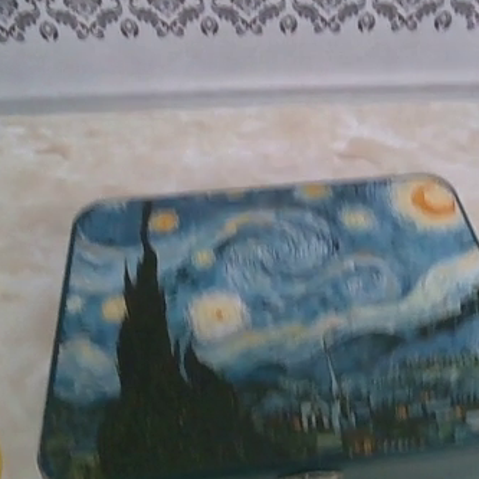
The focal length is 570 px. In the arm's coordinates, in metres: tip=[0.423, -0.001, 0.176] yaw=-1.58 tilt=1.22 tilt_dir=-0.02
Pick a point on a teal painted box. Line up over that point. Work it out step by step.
Teal painted box: pixel (256, 338)
Where the gripper would land: below the image
Gap right in the image ≈ -0.006 m
Gap up in the image ≈ 0.078 m
Image right, in the arm's axes = (cos(yaw), sin(yaw)) = (cos(-1.58), sin(-1.58)) = (-0.009, -1.000)
Image up, in the arm's axes = (-sin(yaw), cos(yaw)) = (1.000, -0.009)
Move = gap right × image right + gap up × image up = -0.006 × (-0.009, -1.000) + 0.078 × (1.000, -0.009) = (0.078, 0.005) m
New position = tip + move = (0.423, -0.001) + (0.078, 0.005) = (0.501, 0.004) m
Distance to move = √(0.078² + 0.005²) = 0.078 m
Lined up before moving (within 0.02 m)? 0.078 ≥ 0.02, so no
